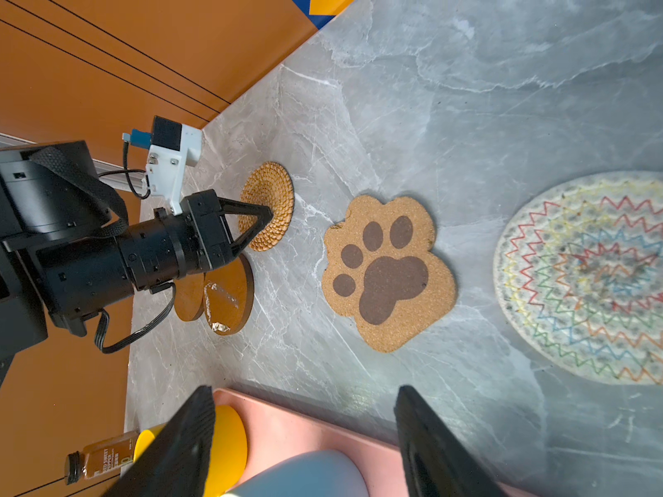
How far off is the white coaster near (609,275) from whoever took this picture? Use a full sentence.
In this image, the depth of the white coaster near (609,275) is roughly 16.2 centimetres.
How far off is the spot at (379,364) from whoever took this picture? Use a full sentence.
In this image, the depth of the spot at (379,364) is roughly 24.1 centimetres.
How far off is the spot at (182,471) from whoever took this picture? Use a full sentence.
In this image, the depth of the spot at (182,471) is roughly 7.1 centimetres.
